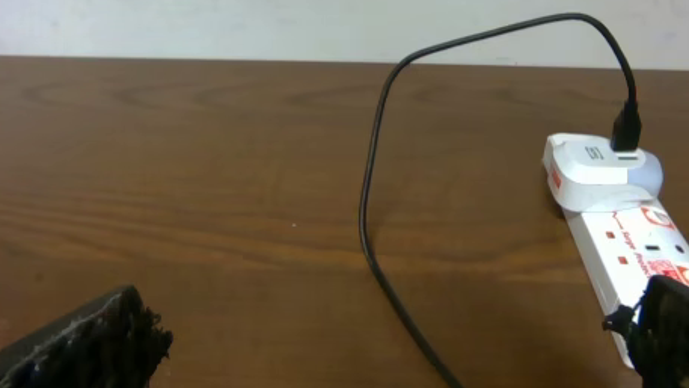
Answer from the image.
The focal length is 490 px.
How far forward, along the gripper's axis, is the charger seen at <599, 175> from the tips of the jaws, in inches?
Approximately 8.3 in.

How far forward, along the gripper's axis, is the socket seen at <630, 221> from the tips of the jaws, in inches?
Approximately 7.8 in.

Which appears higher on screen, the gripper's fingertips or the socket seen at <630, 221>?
The socket seen at <630, 221> is higher in the picture.

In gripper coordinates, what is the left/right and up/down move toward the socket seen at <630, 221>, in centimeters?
It's 16.0 cm right and 10.2 cm down.

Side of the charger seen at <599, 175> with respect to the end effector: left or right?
The answer is right.

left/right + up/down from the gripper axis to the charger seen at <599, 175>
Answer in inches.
You'd move 5.5 in right and 3.0 in down.

